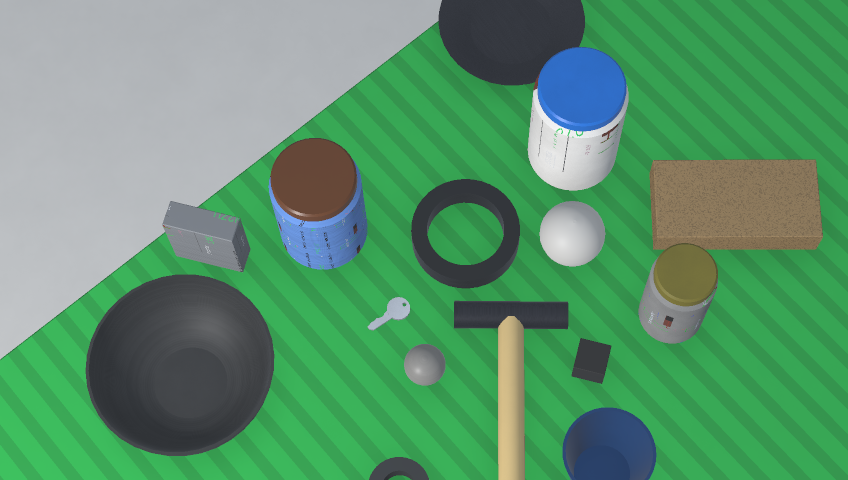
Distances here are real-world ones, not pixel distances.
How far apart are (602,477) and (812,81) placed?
1.560ft

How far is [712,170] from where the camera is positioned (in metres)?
1.590

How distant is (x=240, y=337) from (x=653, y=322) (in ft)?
1.295

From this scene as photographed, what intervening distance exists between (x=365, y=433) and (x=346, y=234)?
0.191m

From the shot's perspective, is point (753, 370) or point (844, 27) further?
point (844, 27)

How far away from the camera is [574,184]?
5.256 feet

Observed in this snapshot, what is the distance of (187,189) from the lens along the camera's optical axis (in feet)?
7.713

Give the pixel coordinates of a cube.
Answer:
(591, 360)

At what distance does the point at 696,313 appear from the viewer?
1479 mm

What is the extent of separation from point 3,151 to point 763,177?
1.243 meters

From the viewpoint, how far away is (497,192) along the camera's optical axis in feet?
5.241

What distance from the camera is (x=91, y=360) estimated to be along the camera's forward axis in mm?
1500

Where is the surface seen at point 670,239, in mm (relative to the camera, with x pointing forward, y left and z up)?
(1571, -240, 0)

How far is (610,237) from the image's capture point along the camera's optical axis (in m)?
1.604

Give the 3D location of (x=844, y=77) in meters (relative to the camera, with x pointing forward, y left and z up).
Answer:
(1.663, -0.434, 0.168)

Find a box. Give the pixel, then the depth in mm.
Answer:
(736, 204), 1576 mm

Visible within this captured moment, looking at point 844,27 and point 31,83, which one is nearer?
point 844,27

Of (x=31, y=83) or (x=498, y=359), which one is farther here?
(x=31, y=83)

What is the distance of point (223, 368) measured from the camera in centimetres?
155.8
